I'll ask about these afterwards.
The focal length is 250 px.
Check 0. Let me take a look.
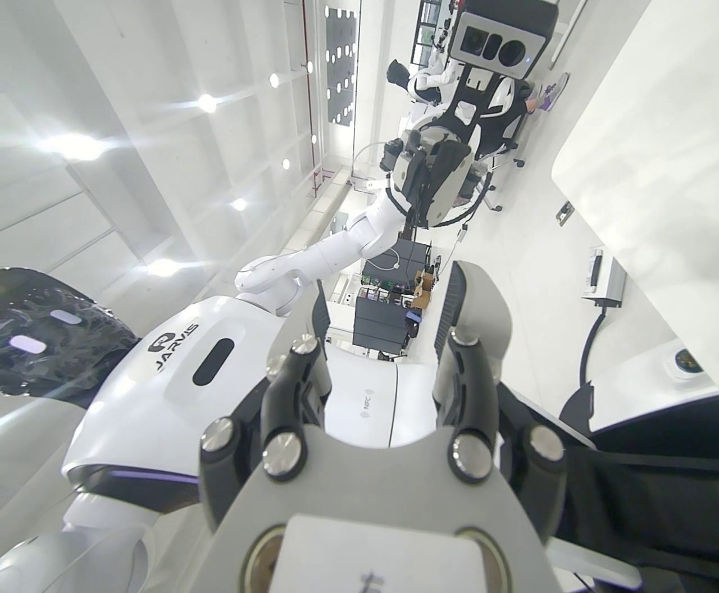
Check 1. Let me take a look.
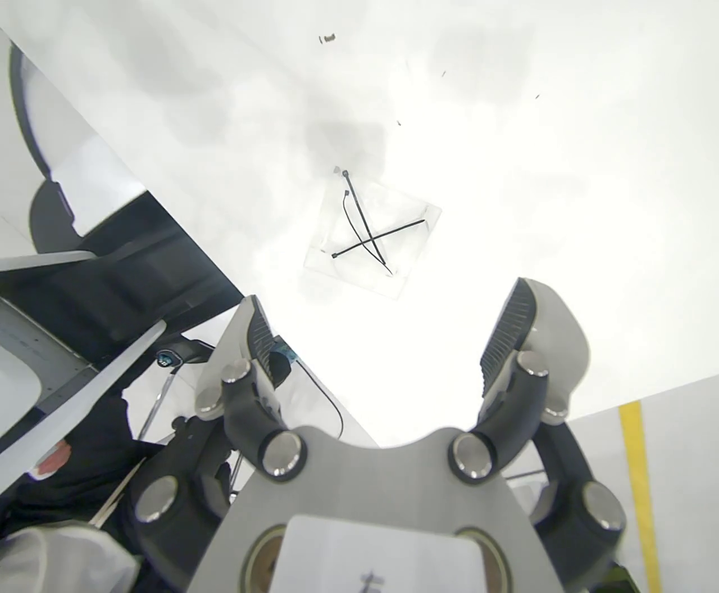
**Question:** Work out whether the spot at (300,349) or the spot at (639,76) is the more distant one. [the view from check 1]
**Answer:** The spot at (300,349) is more distant.

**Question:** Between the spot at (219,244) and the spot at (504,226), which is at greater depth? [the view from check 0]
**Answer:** It's the spot at (219,244).

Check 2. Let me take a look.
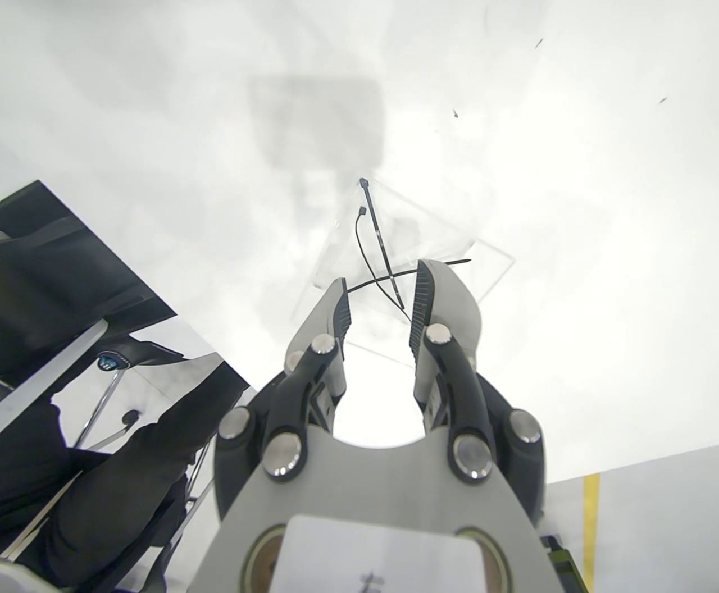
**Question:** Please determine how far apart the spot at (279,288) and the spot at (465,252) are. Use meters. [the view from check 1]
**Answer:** 0.21 m or so.

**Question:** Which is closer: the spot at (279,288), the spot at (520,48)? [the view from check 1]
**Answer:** The spot at (520,48) is in front.

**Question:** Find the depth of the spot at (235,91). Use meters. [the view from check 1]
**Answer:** Estimated at 0.20 m.

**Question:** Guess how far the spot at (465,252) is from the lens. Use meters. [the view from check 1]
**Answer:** About 0.26 m.

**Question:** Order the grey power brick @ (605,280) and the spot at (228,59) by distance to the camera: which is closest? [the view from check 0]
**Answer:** Should be the grey power brick @ (605,280).

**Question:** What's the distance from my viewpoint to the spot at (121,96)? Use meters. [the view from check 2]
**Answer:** I'd say 0.13 m.

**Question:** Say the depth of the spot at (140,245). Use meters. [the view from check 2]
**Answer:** About 0.17 m from the camera.

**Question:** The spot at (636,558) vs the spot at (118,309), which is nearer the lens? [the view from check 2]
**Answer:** It's the spot at (118,309).

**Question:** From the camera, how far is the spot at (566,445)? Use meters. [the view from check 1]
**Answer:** The spot at (566,445) sits about 0.07 m away.

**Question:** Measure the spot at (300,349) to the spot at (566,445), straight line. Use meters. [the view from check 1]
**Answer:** Close to 0.29 m.

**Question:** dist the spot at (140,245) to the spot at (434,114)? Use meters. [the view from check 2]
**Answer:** Looks like 0.20 m.

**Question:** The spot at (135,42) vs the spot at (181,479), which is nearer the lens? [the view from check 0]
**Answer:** Pretty sure it's the spot at (181,479).

